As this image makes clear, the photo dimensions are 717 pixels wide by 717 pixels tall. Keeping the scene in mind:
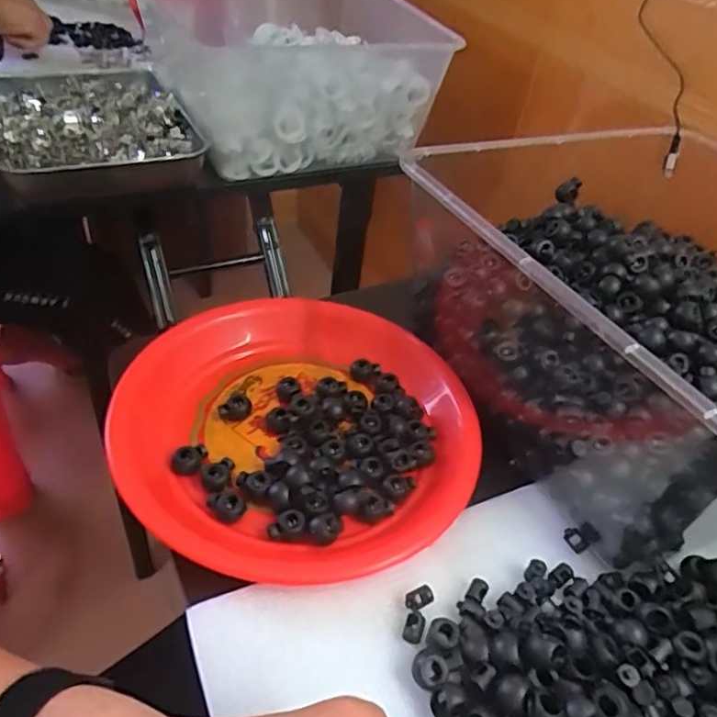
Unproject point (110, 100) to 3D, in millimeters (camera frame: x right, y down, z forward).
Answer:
(-284, -296, 698)

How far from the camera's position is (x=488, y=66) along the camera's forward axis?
1.006 m

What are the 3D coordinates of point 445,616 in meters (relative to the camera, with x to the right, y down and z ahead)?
(0.045, 0.133, 0.313)

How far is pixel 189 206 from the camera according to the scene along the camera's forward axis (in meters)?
0.994

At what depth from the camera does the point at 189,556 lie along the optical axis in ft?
1.032

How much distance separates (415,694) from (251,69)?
2.121 feet

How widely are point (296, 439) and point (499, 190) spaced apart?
0.260 meters

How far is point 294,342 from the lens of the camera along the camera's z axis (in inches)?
18.57

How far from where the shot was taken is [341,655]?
30.1cm

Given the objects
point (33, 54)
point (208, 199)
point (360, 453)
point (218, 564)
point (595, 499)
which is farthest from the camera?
point (208, 199)

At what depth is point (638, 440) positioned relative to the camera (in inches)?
14.15

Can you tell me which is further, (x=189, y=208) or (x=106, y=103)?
(x=189, y=208)

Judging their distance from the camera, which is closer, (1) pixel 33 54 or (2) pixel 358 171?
(2) pixel 358 171

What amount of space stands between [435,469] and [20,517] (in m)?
0.991

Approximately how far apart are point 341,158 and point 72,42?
1.693 feet

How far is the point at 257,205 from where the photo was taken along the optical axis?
3.410 ft

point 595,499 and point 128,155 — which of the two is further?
point 128,155

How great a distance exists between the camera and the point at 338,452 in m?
0.385

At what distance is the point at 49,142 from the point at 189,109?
6.53 inches

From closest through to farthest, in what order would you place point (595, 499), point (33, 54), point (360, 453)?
1. point (595, 499)
2. point (360, 453)
3. point (33, 54)

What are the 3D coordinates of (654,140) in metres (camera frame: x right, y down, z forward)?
(0.248, -0.183, 0.509)

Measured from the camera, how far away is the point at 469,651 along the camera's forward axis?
0.294 meters

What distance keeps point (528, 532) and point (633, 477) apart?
0.069 m
